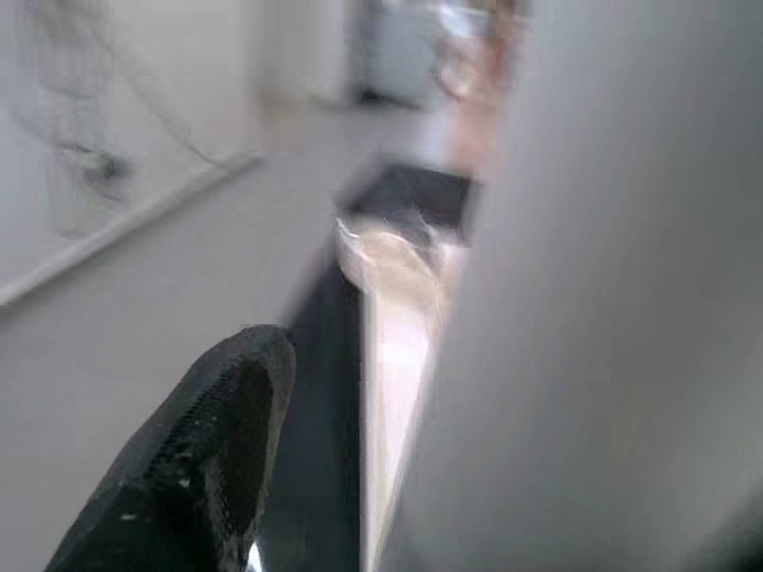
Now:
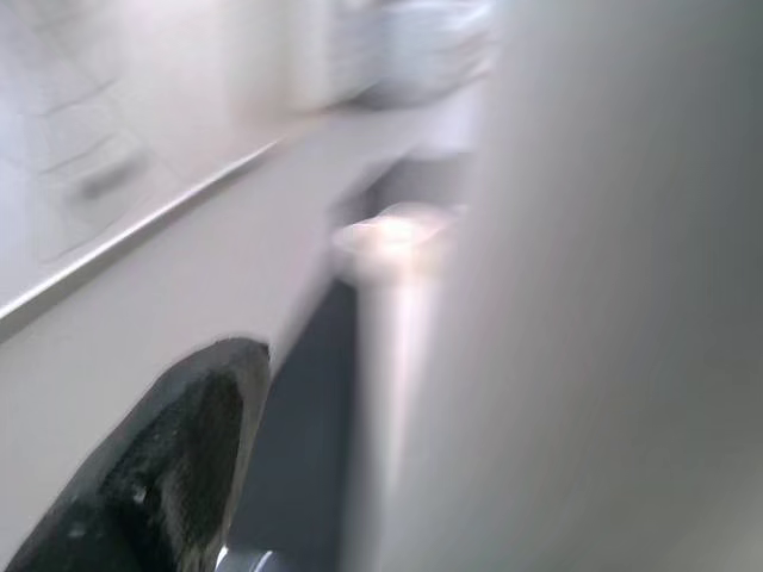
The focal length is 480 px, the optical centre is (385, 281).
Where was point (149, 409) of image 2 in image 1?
on the gripper
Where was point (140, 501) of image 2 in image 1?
on the gripper
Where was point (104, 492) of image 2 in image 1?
on the gripper
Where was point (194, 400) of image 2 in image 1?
on the gripper
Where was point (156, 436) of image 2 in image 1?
on the gripper
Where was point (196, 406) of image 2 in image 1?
on the gripper
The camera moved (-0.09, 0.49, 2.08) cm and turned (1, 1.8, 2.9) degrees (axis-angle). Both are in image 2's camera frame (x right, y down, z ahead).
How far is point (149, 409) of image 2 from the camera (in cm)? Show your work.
Same point in image 1: it moves with the camera, so can't triangulate
Depth ≈ 6.9 cm
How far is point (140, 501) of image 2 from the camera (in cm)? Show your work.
Same point in image 1: it moves with the camera, so can't triangulate
Depth ≈ 6.0 cm
